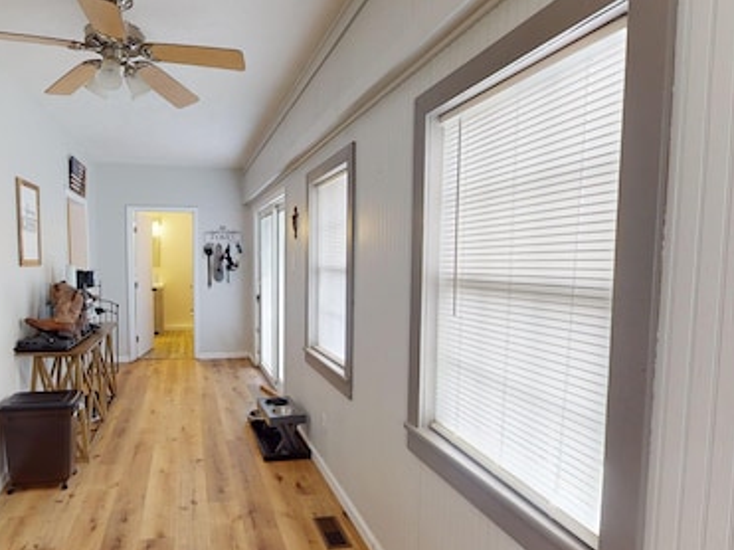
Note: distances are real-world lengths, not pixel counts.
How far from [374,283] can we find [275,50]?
1.57m

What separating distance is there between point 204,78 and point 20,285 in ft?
6.23

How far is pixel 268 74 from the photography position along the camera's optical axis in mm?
3075

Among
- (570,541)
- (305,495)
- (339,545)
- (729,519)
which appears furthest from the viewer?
(305,495)

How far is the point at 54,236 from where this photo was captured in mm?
3521

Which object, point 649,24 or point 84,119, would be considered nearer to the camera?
point 649,24

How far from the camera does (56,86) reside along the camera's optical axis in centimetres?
220

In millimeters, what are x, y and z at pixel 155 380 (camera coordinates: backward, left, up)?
(-4773, 2386, -1187)

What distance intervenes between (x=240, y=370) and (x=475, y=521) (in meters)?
4.36

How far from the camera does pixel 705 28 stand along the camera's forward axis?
97 centimetres

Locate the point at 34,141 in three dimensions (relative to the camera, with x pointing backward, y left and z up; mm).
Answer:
(-3081, 2520, 1024)

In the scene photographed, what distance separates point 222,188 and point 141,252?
1382mm

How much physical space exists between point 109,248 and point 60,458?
3.60 meters

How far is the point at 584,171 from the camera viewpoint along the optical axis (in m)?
1.28

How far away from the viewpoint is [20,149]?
9.21 ft

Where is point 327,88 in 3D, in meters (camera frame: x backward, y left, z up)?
(-2.71, 0.26, 1.06)

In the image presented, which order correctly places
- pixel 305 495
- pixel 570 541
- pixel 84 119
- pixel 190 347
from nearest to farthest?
pixel 570 541 → pixel 305 495 → pixel 84 119 → pixel 190 347

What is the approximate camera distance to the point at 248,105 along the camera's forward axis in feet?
11.9

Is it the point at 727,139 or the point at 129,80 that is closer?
the point at 727,139

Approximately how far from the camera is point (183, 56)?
207cm

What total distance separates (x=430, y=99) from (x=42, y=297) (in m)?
3.21

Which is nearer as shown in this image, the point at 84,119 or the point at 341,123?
the point at 341,123

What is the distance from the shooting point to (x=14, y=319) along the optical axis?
8.60 ft
